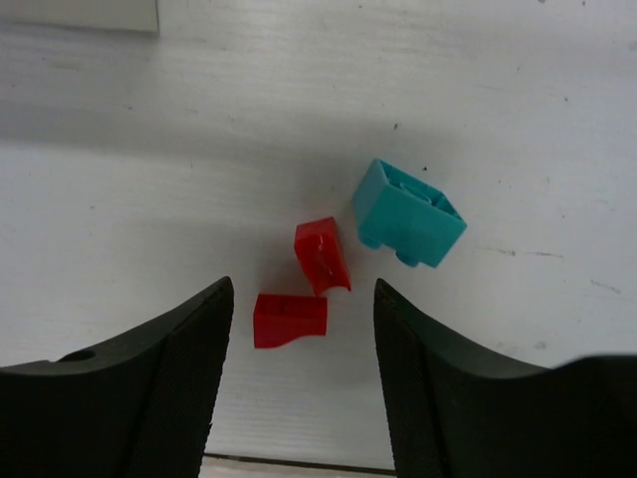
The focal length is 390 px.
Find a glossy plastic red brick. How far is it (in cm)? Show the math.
Location: (284, 319)
Endpoints: (254, 321), (325, 321)
Span in the image = 325 - 254 = 71 px
Actual span ≈ 3.1 cm
Depth = focal length * actual span / span in the image = 390 * 3.1 / 71 = 17.0 cm
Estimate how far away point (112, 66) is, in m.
0.136
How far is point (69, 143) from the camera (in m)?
0.149
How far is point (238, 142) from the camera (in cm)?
14.8
